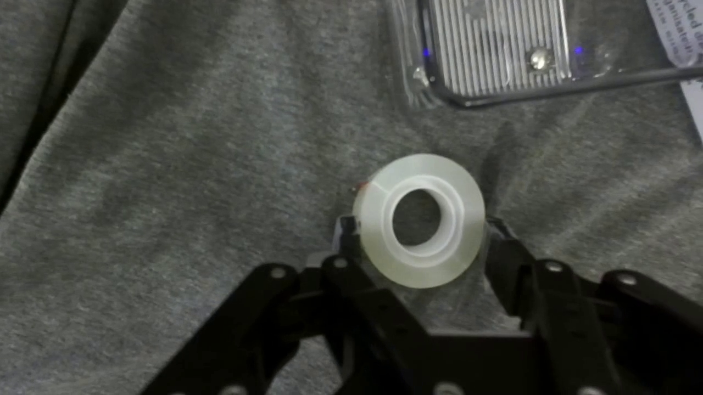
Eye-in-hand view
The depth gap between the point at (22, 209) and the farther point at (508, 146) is 2.9 cm.
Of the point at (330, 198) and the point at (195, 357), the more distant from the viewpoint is the point at (330, 198).
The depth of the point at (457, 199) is 16.9 cm.
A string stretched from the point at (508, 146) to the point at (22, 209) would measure 19.7 cm.
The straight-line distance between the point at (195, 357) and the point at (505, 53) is 16.3 cm.
